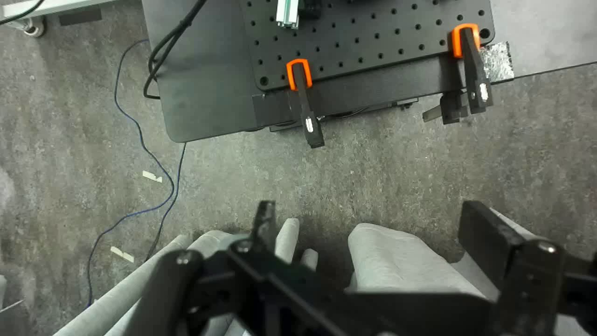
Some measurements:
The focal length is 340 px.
how far away is the black table at pixel (204, 112) from the camera in this shot
Measure in feet. Leave out the unit.
1.6

Is the point at (409, 149) less than 11 feet from the camera? (yes/no)
yes

Is the separation between the point at (153, 108) and the camera under 3 feet? (yes/no)
no

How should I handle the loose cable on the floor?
Lift it gently and move it aside without pulling on its ends, so it doesn't snag or trip anyone.

What's the depth of the point at (104, 37) in this frame? Measure in feet. Leave out the unit.
5.3

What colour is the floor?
The floor is a mottled grey-brown.

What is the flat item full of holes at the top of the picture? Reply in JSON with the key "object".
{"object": "black perforated board"}

